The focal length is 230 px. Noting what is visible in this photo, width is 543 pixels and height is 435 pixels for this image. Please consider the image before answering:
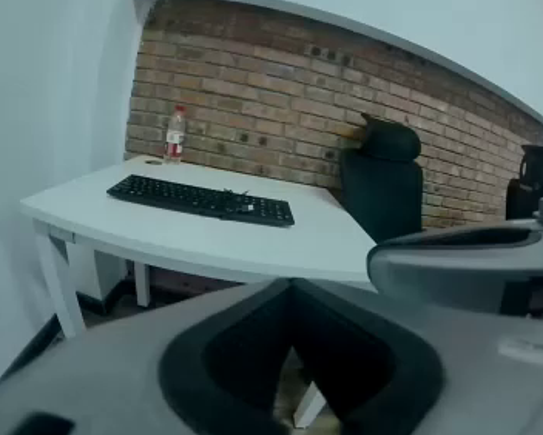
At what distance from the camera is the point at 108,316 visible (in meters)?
1.041

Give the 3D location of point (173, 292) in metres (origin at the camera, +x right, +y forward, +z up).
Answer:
(-0.536, 1.262, -0.425)

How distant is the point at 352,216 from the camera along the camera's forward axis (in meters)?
0.741

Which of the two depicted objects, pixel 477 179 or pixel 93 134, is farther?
pixel 477 179

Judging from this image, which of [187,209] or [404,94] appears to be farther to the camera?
[404,94]

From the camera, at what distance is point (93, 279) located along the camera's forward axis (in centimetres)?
95.4

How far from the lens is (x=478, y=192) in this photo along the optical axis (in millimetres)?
1069

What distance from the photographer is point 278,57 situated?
0.781 metres

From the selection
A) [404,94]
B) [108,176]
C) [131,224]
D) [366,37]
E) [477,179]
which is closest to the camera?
[131,224]

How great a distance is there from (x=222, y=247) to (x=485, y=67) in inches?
51.33

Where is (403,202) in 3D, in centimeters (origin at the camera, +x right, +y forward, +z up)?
(53.2, 86.8, 4.4)

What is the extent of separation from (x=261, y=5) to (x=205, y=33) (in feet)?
0.815

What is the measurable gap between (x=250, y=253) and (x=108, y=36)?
2.828 ft

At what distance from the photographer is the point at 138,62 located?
0.752 m

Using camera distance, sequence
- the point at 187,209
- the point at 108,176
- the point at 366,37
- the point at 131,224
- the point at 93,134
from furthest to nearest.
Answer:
the point at 366,37 → the point at 93,134 → the point at 108,176 → the point at 187,209 → the point at 131,224

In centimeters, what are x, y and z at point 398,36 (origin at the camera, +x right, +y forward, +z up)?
(48.2, 63.4, 66.3)

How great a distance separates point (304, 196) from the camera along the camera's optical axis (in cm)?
81.1

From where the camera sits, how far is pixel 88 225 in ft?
1.241

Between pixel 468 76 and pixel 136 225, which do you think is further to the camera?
pixel 468 76

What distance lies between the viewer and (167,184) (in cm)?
58.6

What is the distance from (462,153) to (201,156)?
51.04 inches

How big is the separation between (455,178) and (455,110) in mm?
360

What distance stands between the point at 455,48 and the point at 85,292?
6.600ft
